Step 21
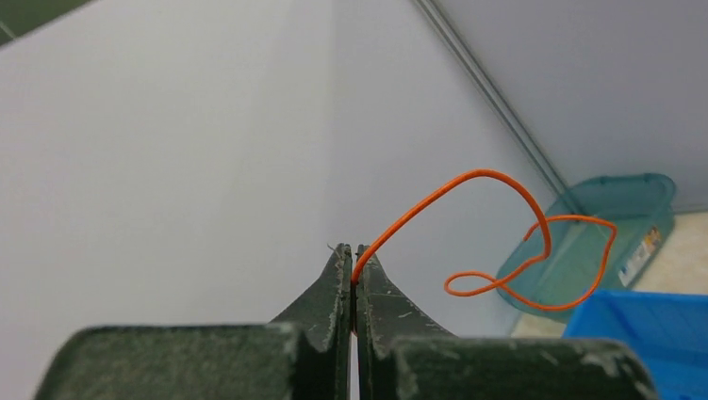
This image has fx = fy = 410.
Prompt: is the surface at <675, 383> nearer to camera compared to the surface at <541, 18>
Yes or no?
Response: Yes.

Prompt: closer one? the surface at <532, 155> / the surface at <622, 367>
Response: The surface at <622, 367>.

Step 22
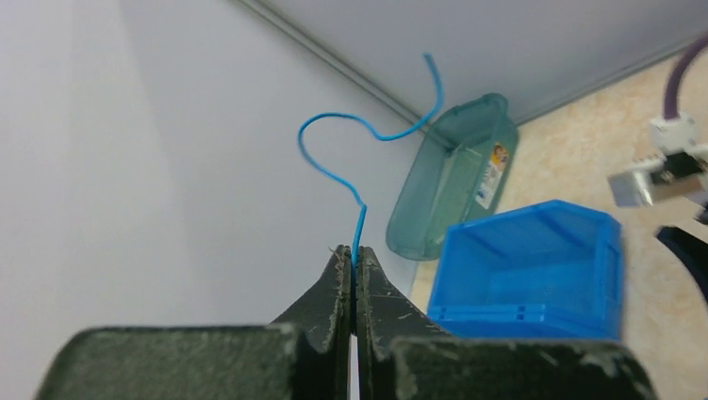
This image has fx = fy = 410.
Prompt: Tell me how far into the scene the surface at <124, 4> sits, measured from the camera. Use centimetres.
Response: 73.4 centimeters.

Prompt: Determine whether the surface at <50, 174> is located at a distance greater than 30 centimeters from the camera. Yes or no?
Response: Yes.

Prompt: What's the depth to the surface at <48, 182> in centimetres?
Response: 61.6 centimeters.

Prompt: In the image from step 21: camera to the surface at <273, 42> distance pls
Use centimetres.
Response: 73.1 centimeters.

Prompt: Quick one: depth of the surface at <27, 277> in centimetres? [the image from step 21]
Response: 52.8 centimeters.

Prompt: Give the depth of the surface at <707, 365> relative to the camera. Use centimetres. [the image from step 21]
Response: 54.8 centimeters.

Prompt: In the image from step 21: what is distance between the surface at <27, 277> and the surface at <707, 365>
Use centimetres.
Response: 92.2 centimeters.

